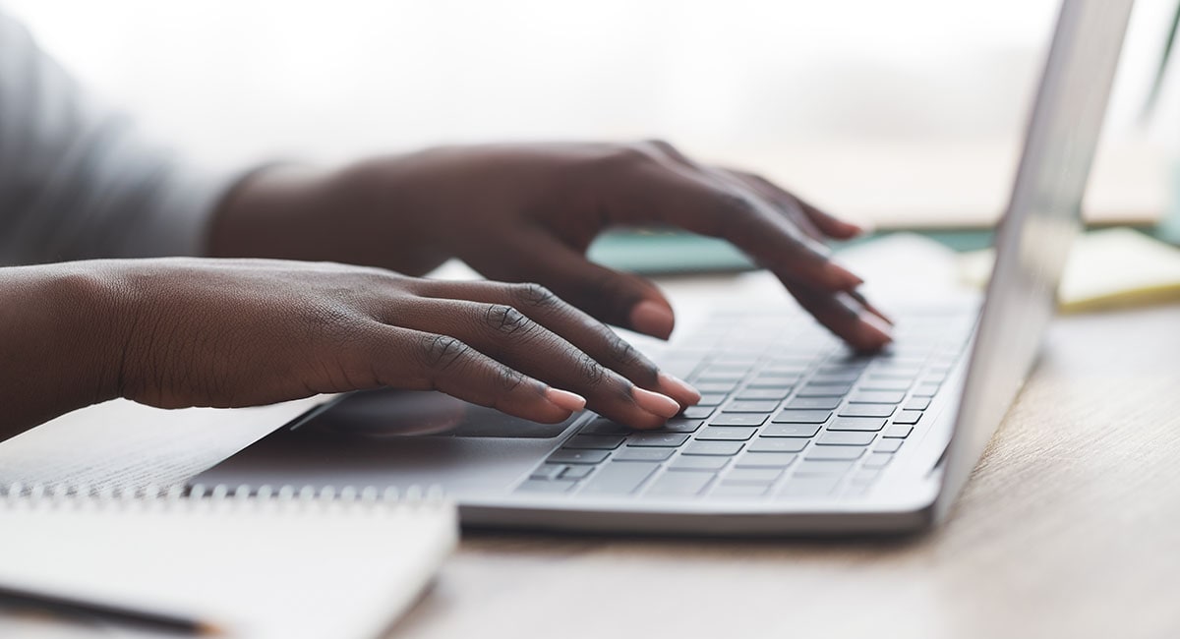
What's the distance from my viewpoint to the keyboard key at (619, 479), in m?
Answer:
Its depth is about 0.487 meters.
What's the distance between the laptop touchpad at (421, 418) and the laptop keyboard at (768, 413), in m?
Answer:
Best guess: 0.108 meters.
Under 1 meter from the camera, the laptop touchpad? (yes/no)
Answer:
Yes.
